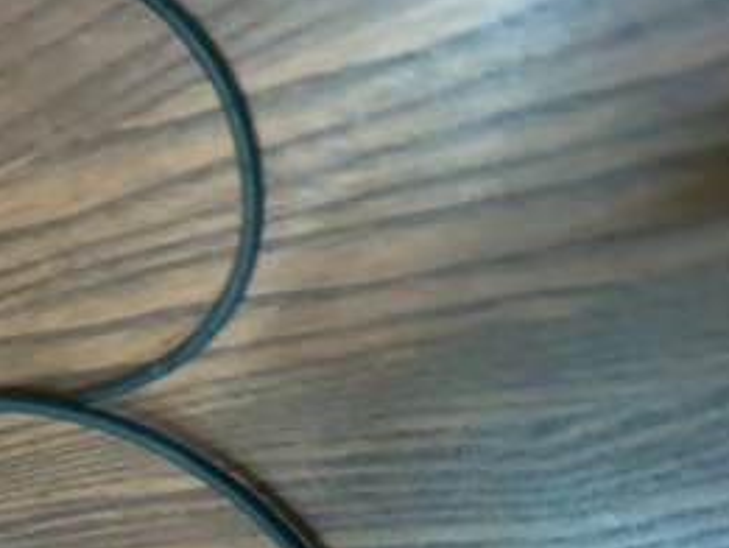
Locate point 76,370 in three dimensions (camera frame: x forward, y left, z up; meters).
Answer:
(0.184, 0.060, -0.020)

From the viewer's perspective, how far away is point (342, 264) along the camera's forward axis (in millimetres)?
162

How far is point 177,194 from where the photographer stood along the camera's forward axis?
0.168 meters

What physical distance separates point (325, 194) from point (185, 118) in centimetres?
2.9

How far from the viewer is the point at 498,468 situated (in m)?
0.163

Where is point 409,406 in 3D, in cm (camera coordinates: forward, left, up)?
(16.5, -0.8, -2.4)

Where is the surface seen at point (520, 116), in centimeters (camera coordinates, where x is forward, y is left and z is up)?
(14.7, -2.4, 2.5)

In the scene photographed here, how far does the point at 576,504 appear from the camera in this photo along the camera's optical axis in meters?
0.160

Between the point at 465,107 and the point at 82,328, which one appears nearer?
the point at 465,107

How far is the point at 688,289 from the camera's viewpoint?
0.479ft

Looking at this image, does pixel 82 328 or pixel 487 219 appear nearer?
pixel 487 219

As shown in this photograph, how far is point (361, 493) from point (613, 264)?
0.064 meters

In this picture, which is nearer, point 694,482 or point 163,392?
point 694,482

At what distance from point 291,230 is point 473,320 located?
3.6cm

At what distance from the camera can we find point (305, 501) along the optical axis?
0.579ft

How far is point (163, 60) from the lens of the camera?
162mm

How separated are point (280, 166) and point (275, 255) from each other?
1.6 cm

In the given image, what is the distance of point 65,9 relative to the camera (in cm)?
16.5

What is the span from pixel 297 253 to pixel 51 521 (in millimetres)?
90

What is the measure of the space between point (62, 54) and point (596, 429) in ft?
0.385

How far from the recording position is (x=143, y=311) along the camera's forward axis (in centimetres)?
17.6
